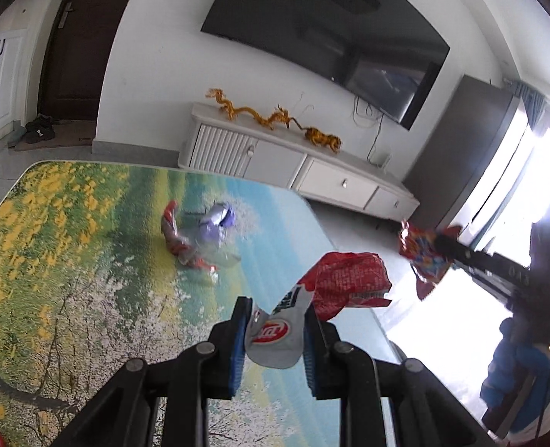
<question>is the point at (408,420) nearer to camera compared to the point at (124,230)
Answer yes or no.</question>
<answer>yes</answer>
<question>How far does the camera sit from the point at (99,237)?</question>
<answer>23.1 cm</answer>
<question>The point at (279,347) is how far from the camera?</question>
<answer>9.6 cm</answer>
